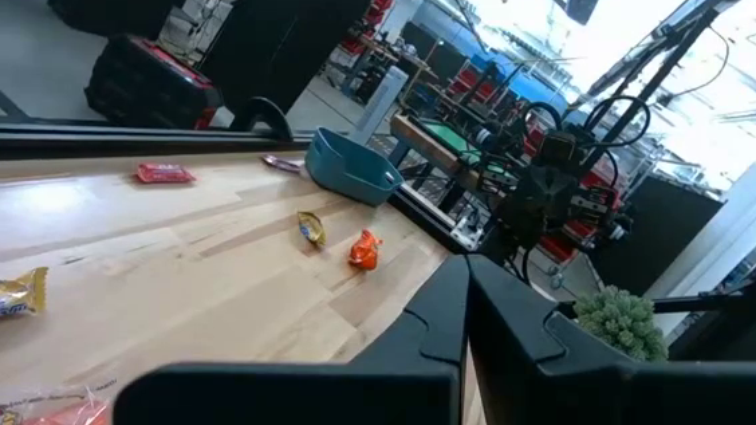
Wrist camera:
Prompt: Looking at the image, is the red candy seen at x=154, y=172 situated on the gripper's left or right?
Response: Left, judging by the image.

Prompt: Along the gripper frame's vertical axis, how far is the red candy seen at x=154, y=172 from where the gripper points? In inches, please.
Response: Move the gripper 2.3 inches down.

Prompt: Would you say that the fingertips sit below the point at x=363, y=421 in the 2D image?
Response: No.

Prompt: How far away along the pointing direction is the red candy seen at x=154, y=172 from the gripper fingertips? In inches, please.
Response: The red candy seen at x=154, y=172 is 11.7 inches ahead.

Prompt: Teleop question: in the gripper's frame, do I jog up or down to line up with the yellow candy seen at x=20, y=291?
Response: The gripper should go down.

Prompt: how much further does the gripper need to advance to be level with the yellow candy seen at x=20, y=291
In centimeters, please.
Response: 11.3 centimeters forward.

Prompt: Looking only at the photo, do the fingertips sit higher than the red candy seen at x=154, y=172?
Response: No.

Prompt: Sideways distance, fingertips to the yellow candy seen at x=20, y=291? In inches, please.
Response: Around 9.5 inches left.

